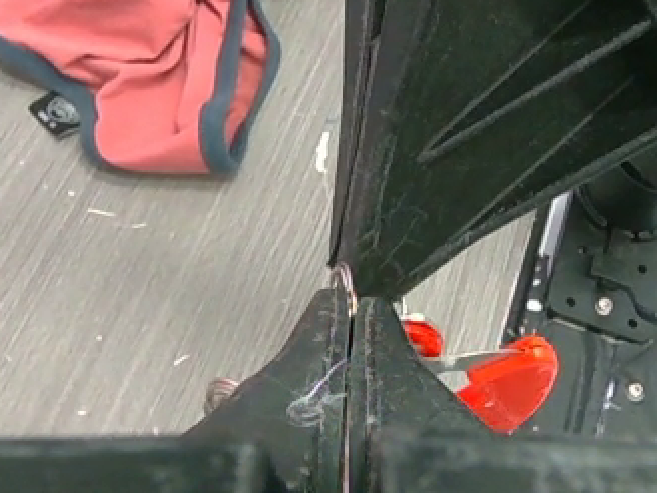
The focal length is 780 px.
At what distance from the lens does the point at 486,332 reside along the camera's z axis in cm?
48.2

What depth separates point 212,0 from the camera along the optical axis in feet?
1.806

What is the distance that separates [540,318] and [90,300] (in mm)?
276

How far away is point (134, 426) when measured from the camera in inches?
17.52

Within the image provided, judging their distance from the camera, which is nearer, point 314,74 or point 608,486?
point 608,486

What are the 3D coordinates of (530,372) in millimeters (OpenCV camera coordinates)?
(52, 32, 202)

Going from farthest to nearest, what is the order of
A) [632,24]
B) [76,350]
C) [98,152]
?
[98,152] → [76,350] → [632,24]

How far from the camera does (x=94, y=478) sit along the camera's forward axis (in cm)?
3.5

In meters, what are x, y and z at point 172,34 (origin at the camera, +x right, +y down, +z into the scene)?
(-0.107, -0.145, 0.536)

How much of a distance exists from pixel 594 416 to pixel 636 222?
0.126 meters

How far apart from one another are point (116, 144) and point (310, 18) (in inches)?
7.17

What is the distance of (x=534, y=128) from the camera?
0.497 ft

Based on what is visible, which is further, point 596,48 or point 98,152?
point 98,152

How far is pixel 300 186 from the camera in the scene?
1.708ft

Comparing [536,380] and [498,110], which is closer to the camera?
[498,110]

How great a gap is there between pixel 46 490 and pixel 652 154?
1.380ft

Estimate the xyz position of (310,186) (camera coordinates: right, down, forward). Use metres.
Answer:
(-0.012, -0.040, 0.521)

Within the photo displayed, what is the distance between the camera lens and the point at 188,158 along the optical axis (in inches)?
19.52

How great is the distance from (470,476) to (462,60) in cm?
11.4

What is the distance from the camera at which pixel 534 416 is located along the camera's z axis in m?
0.459

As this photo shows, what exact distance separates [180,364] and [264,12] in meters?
0.272

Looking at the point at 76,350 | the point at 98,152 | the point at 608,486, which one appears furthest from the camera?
the point at 98,152

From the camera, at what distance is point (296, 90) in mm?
557
